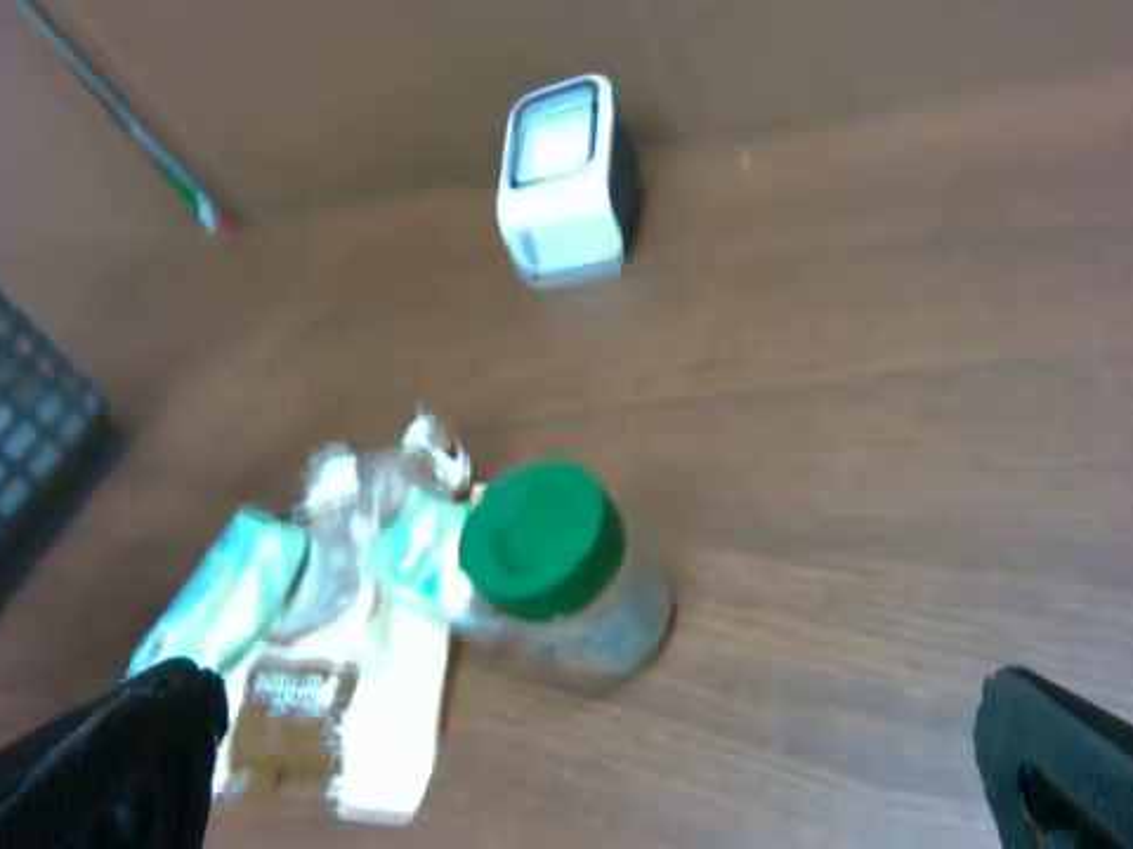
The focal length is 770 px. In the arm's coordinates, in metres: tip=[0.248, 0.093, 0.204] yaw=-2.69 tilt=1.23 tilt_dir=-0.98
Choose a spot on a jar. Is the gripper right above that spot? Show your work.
Jar: pixel (577, 597)
Going straight down, the gripper lands: below the picture
Offset right in the picture ≈ -0.074 m
Offset up in the picture ≈ 0.115 m
Picture right, in the arm's axes = (cos(yaw), sin(yaw)) = (cos(-2.69), sin(-2.69)) = (-0.900, -0.436)
Picture up, in the arm's axes = (-sin(yaw), cos(yaw)) = (0.436, -0.900)
Move = offset right × picture right + offset up × picture up = -0.074 × (-0.900, -0.436) + 0.115 × (0.436, -0.900) = (0.117, -0.071) m
New position = tip + move = (0.248, 0.093) + (0.117, -0.071) = (0.365, 0.022) m
Length of the move = √(0.117² + (-0.071)²) = 0.137 m
Lined up (within 0.02 m)? 0.137 ≥ 0.02, so no
